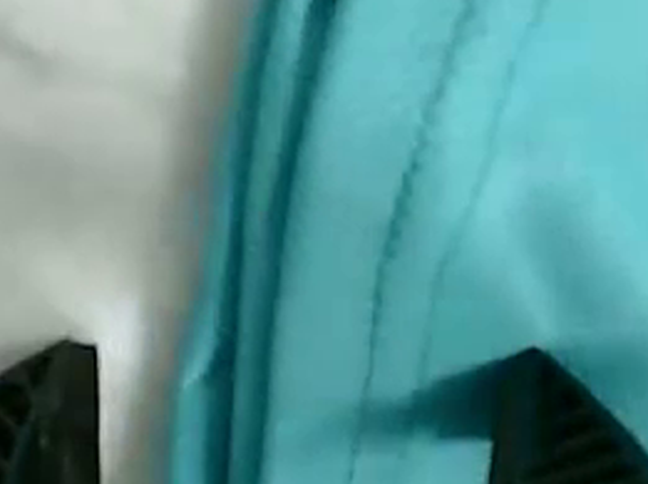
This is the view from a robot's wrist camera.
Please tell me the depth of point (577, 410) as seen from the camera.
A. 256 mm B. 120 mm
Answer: B.
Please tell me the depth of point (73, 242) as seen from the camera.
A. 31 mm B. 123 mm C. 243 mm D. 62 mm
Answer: B.
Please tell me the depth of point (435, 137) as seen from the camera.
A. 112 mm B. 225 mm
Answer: A.
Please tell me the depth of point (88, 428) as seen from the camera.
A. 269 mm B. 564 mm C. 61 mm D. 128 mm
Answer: D.
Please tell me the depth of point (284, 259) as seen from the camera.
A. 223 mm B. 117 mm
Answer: B.
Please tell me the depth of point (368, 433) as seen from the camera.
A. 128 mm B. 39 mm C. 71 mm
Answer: A.
